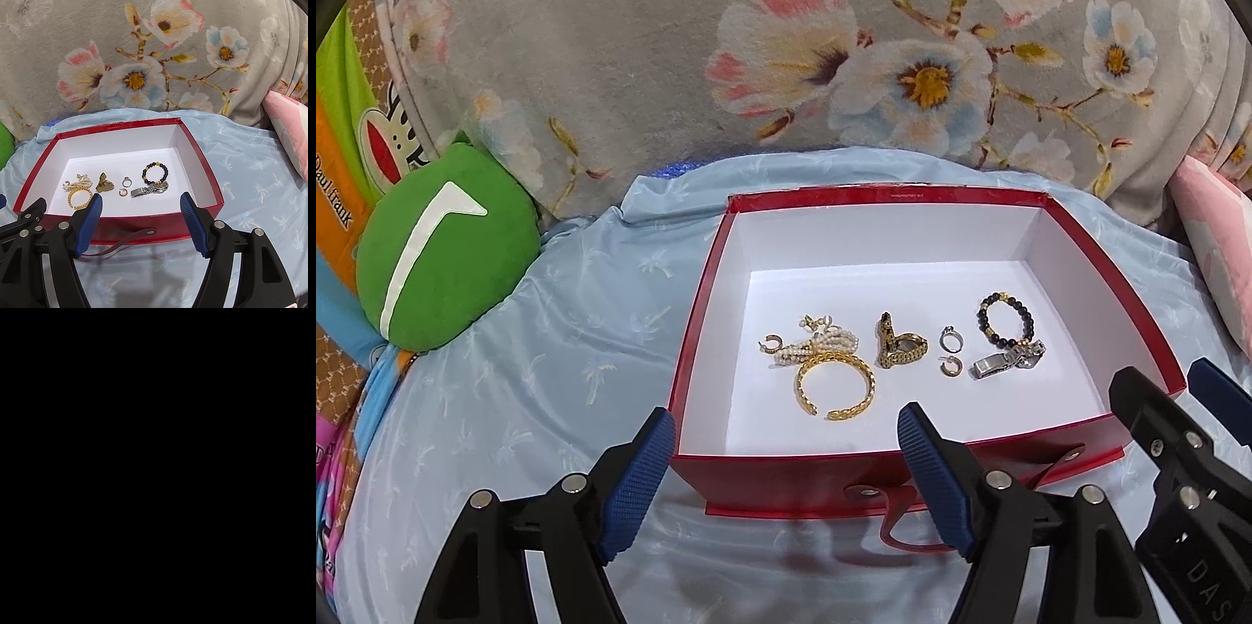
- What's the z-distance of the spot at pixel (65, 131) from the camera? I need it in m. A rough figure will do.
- 0.45 m
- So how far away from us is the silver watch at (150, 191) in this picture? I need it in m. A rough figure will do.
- 0.29 m
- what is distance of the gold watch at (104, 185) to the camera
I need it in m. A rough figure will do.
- 0.30 m
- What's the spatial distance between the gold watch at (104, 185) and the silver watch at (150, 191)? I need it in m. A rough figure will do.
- 0.10 m
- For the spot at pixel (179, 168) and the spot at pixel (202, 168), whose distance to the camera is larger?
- The spot at pixel (179, 168)
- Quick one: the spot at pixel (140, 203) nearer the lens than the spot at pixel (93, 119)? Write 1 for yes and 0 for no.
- 1
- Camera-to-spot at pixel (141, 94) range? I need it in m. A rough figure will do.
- 0.45 m
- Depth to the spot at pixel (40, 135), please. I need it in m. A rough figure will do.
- 0.43 m
